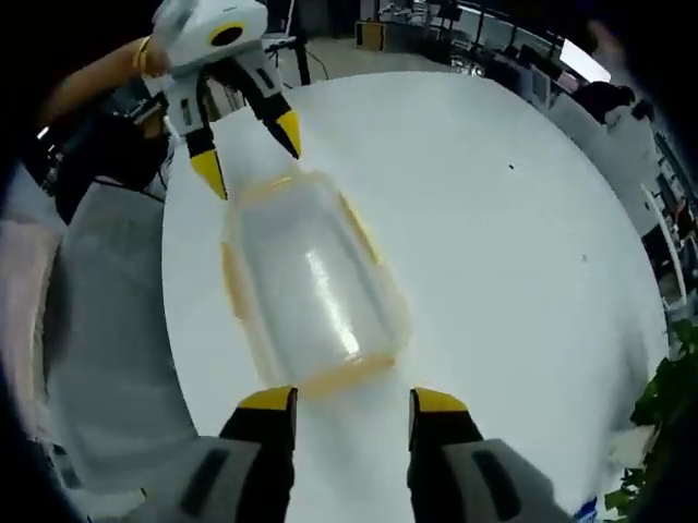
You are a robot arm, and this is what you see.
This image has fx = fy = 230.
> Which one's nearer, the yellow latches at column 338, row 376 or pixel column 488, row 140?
the yellow latches at column 338, row 376
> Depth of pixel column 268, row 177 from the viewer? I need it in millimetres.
approx. 298 mm
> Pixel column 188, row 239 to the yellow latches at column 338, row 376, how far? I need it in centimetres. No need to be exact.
approx. 27 cm
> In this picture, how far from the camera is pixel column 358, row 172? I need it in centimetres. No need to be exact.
approx. 29 cm
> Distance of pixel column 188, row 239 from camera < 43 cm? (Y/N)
Y
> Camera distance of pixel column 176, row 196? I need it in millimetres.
approx. 305 mm
